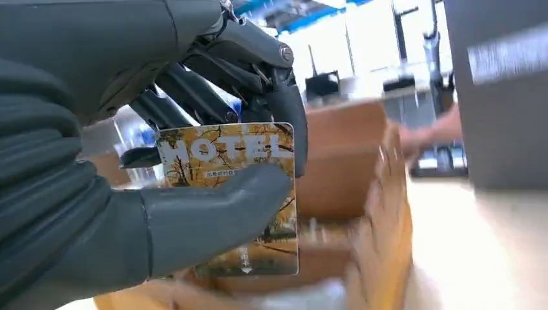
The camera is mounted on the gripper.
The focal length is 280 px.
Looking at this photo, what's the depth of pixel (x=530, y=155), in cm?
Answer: 25.9
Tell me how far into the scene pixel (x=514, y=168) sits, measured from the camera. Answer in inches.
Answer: 10.7
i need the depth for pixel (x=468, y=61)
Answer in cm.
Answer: 25.3
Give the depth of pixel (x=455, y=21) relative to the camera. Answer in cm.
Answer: 24.7
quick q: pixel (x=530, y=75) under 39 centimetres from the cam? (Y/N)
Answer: Y
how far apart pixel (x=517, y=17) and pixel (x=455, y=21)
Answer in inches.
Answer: 1.7
